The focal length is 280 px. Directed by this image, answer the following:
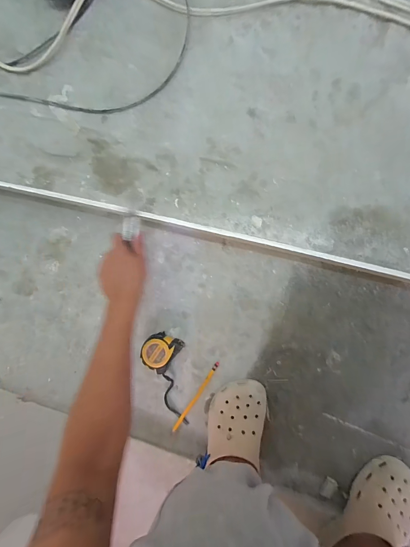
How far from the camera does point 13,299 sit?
64.9 centimetres

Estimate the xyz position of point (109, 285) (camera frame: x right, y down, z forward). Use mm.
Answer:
(-158, 21, 466)

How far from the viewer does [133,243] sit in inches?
19.96

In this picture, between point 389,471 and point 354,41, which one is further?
point 354,41

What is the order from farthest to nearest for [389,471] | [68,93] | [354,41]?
[68,93]
[354,41]
[389,471]

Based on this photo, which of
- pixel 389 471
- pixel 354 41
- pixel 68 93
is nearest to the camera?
pixel 389 471

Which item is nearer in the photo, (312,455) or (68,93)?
(312,455)

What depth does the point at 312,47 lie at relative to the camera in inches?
22.80

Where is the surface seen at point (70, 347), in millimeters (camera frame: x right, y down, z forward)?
(-303, 167, 633)

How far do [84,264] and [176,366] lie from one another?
302 mm

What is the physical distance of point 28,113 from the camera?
646mm

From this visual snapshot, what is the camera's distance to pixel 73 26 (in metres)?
0.633

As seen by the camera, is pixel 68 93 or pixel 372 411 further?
pixel 68 93

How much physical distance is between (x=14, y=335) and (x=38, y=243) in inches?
8.61

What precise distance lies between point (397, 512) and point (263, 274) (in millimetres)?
484

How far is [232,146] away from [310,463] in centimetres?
67.3

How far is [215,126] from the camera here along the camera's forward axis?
0.608 meters

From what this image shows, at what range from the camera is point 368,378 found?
0.557 m

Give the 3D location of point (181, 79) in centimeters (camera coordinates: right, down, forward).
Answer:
(-5.0, -41.2, 61.3)

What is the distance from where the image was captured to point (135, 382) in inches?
24.11

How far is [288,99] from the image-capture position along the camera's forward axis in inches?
23.01

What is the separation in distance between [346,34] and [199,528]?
0.796 meters

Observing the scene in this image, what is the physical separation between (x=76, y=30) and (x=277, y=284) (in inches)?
27.65
